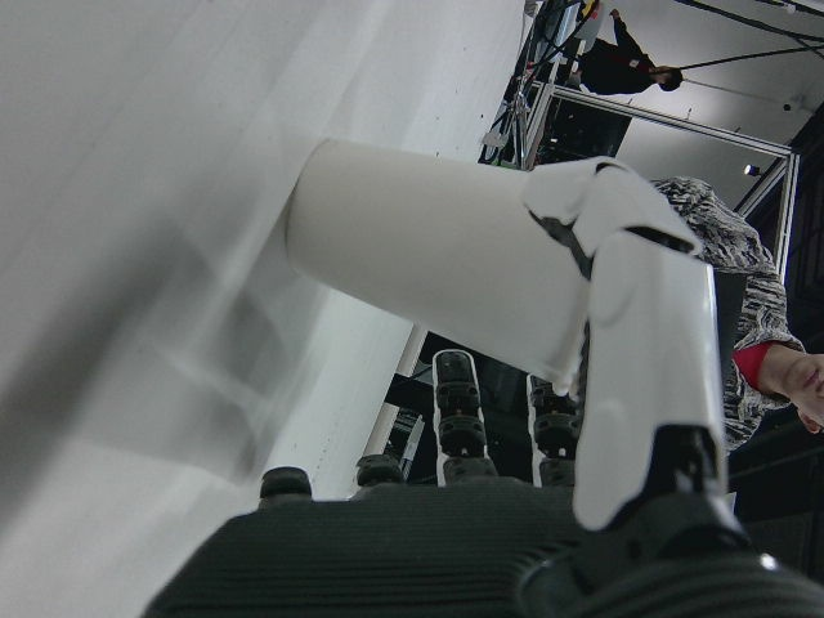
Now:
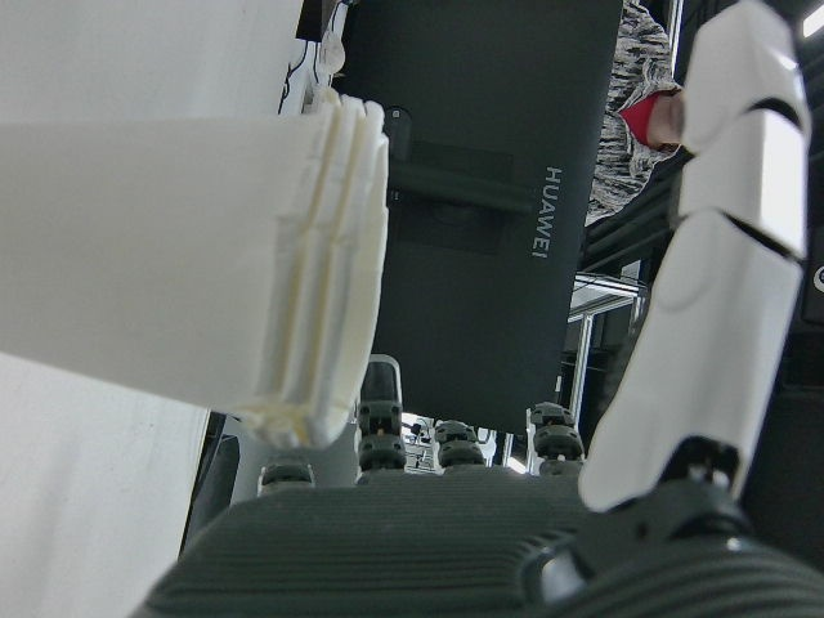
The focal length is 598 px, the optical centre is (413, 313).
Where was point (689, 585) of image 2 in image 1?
on the gripper
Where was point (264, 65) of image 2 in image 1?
[389, 348]
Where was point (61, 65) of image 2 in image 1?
[204, 463]
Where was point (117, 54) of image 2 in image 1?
[260, 420]
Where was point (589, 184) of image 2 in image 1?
hidden
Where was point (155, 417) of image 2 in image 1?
out of view
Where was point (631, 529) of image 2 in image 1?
on the gripper
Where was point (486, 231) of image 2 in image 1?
hidden
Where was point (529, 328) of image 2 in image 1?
out of view
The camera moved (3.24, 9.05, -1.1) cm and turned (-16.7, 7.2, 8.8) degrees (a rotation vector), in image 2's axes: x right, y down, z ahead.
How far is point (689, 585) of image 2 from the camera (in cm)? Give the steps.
Same point in image 1: it moves with the camera, so can't triangulate
Depth by eye: about 7.0 cm
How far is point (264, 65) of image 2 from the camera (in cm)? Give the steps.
Same point in image 1: (389, 348)
Lens distortion: small
Corrected for the turn = (389, 348) rotated by (16.7, -7.2, -8.8) degrees = (303, 180)
Shift in y = 180 - 65 = 115 px
Pixels from centre = 180 - 313 = -133 px
Depth = (focal length * move down - pixels from centre * move ahead) / shift = (598 * 9.05 - (-133) * (-1.1)) / 115 = (5411.9 - 146.3) / 115 = 5265.6 / 115 = 45.8 cm
